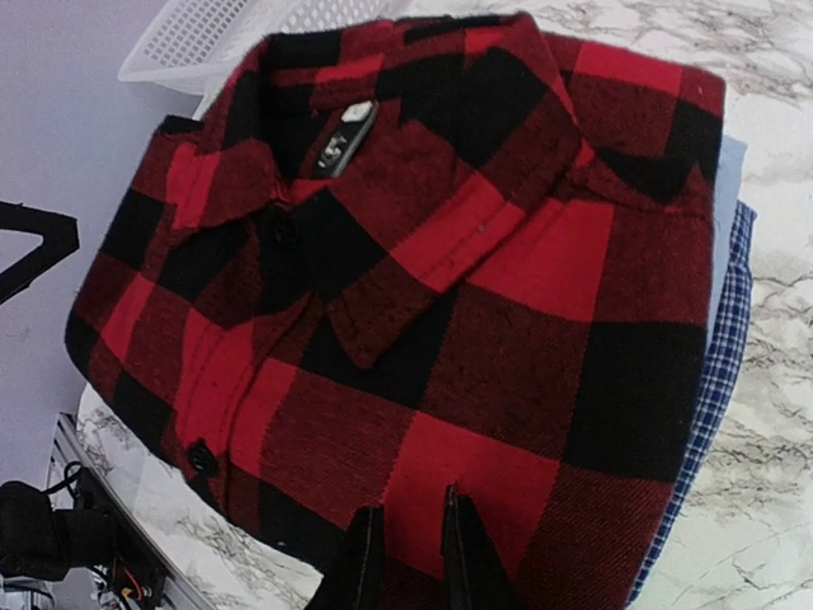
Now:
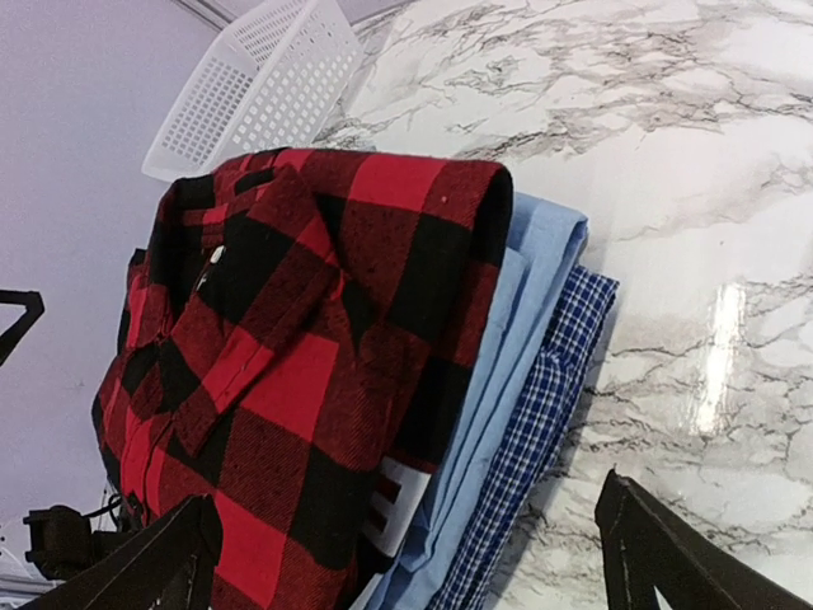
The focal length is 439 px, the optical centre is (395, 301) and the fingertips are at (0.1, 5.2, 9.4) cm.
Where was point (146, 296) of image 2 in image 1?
[221, 161]
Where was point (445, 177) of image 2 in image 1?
[690, 74]
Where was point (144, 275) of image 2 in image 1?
[206, 140]
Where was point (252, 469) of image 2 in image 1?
[490, 372]
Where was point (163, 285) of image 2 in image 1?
[265, 143]
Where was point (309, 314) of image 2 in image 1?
[557, 174]
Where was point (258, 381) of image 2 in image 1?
[497, 250]
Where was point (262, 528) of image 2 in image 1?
[514, 457]
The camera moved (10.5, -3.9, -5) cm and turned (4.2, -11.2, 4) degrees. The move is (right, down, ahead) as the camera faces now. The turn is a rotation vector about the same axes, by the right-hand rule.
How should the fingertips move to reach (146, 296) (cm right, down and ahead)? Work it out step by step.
Match in image 1: (221, 161)
Lens distortion: too large to triangulate
Depth by eye ≈ 22.4 cm
Right of the camera ≈ -14.3 cm
Down from the camera ≈ -0.3 cm
Offset = (right, down, depth) - fingertips = (-14.3, -0.3, 22.4) - (0.1, 5.2, 9.4) = (-14.4, -5.5, 13.0) cm
If I closed now, would that point be between the fingertips? no
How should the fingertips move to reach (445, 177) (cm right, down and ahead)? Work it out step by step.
Match in image 1: (690, 74)
Lens distortion: too large to triangulate
Depth by eye ≈ 15.3 cm
Right of the camera ≈ 1.8 cm
Down from the camera ≈ -4.5 cm
Offset = (right, down, depth) - fingertips = (1.8, -4.5, 15.3) - (0.1, 5.2, 9.4) = (1.7, -9.7, 5.9) cm
If I closed now, would that point be between the fingertips? no
